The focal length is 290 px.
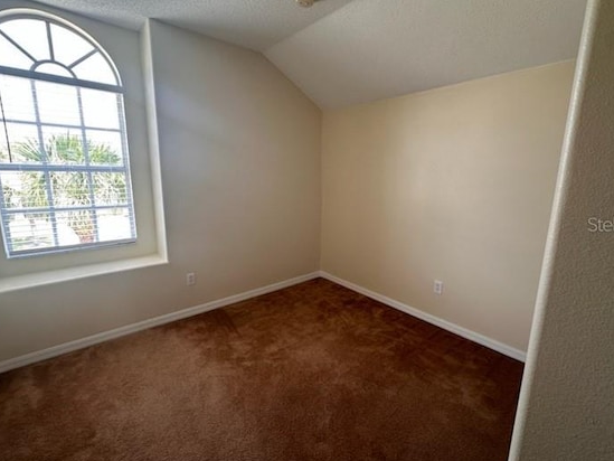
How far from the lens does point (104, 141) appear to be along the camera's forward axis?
2.49 meters

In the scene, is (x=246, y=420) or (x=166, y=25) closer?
(x=246, y=420)

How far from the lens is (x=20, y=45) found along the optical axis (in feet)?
6.96

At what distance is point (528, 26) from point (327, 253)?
110 inches

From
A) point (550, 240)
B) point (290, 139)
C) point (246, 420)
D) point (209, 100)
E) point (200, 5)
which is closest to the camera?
point (550, 240)

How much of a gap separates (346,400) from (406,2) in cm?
254

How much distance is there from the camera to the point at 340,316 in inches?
111

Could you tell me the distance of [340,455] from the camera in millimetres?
1466

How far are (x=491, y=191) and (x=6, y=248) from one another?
3.66m

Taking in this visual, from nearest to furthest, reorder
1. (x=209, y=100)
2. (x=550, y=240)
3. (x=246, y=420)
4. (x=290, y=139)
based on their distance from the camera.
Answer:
(x=550, y=240)
(x=246, y=420)
(x=209, y=100)
(x=290, y=139)

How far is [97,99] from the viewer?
2.42 metres

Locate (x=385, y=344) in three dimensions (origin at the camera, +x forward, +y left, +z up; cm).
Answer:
(237, -64, -92)

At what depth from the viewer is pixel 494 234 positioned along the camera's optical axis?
7.32 feet

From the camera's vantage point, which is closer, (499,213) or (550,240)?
(550,240)

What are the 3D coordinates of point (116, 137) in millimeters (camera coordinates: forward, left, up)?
(2546, 1638, 811)

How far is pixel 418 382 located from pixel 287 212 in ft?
7.02

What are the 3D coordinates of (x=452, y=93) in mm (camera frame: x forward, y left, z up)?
(2325, -1192, 1122)

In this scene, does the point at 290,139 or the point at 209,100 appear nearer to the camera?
the point at 209,100

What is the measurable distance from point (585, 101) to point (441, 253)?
7.68ft

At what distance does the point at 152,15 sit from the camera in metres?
2.21

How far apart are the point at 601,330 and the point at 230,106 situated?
2.95m

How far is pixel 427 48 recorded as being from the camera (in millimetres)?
2093

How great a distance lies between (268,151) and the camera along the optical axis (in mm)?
3127
